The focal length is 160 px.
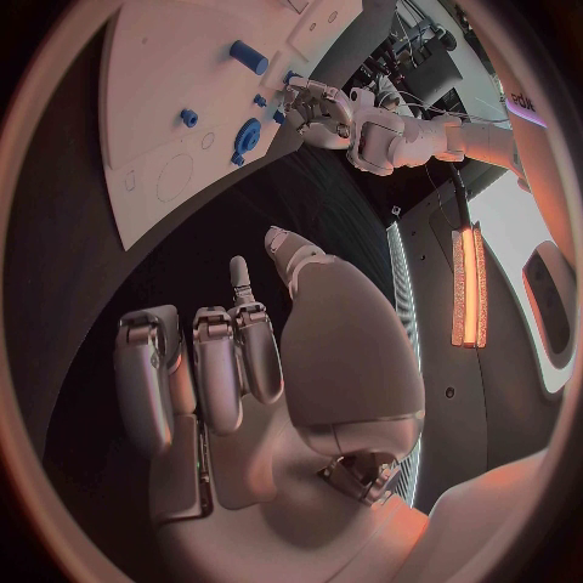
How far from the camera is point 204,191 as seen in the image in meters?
0.293

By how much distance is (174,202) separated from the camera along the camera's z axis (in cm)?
20.3

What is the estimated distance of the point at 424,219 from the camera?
184.1 cm

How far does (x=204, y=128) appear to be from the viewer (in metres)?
0.150

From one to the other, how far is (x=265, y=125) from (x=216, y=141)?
0.483ft

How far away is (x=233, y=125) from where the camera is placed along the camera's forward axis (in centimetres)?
20.3

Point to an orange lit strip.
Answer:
[467, 288]

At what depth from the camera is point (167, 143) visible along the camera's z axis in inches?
4.81

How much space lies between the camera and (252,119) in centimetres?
22.6

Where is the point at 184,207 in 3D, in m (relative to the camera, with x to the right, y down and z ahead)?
(-0.197, -0.129, 0.261)

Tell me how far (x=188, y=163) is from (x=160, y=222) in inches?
4.01

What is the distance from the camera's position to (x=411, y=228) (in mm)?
2025

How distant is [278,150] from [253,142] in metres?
0.283

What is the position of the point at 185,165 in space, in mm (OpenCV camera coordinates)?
(-140, -139, 175)
